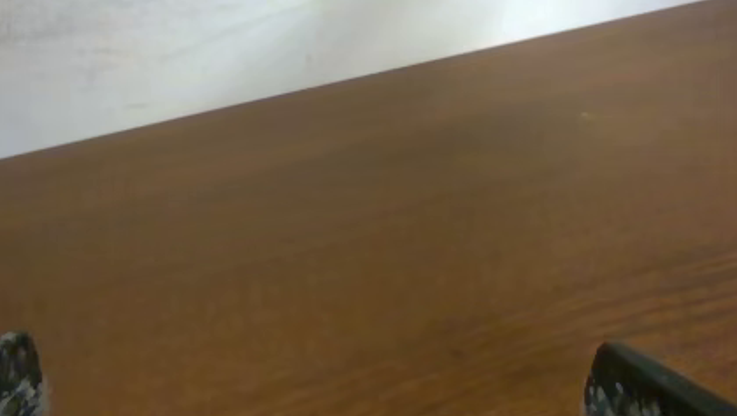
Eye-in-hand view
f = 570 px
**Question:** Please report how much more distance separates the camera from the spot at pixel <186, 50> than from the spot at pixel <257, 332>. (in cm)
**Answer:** 23.0

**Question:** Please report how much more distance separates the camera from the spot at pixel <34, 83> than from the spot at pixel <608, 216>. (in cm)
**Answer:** 14.9

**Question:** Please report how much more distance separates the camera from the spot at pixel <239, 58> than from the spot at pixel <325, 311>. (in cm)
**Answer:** 24.3

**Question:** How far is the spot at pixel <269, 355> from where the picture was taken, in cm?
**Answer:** 32.1

